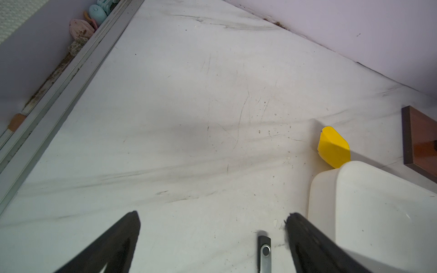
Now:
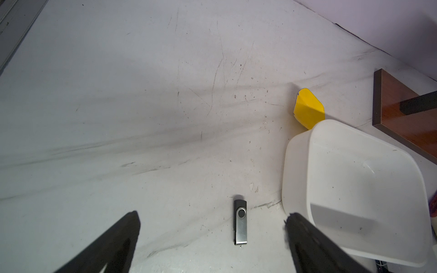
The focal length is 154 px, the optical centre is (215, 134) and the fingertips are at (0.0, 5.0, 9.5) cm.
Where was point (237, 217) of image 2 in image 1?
[261, 254]
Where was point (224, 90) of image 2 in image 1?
[249, 126]
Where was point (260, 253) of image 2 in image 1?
out of view
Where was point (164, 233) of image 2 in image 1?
[190, 264]
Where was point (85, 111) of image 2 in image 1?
[130, 143]
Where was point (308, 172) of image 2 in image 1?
[337, 215]
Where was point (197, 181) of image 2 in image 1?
[223, 213]
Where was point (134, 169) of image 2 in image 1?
[167, 197]
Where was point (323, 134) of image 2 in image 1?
[350, 174]
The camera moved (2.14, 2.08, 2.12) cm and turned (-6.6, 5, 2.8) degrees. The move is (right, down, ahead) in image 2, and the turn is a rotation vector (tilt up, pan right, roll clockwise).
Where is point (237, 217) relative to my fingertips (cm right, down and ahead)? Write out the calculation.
Match in image 1: (261, 254)
Lens distortion: small
Without the rotation = (261, 254) rotated by (6.6, -5, -2.8) degrees = (249, 224)
Shift in x = 249 − 237 = 12 px
Pixels from centre = 249 − 215 = 34 px
Depth = (focal length × move right − pixels from centre × move ahead) ÷ shift = (154 × 2.14 − 34 × 2.12) ÷ 12 = (329.56 − 72.08) ÷ 12 = 257.48 ÷ 12 = 21.5 cm
Right of the camera ≈ 3.0 cm
Down from the camera ≈ 10.8 cm
Offset = (right, down, depth) − fingertips = (3.0, 10.8, 21.5) − (0.0, 5.0, 9.5) = (3.0, 5.8, 12.0) cm
Between the fingers? no
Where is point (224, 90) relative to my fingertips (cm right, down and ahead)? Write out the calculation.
Match in image 1: (249, 126)
Lens distortion: small, but non-square pixels can throw off triangulation
Estimated depth ≈ 26.7 cm
Right of the camera ≈ 1.6 cm
Down from the camera ≈ -7.1 cm
Offset = (right, down, depth) − fingertips = (1.6, -7.1, 26.7) − (0.0, 5.0, 9.5) = (1.6, -12.1, 17.2) cm
Between the fingers? no
